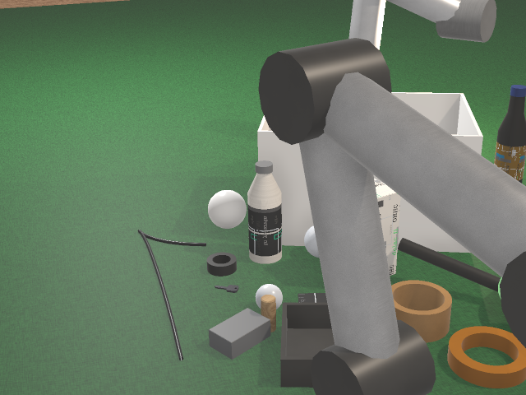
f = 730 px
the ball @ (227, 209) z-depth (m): 1.4
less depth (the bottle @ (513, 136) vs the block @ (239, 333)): block
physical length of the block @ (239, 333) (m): 0.1
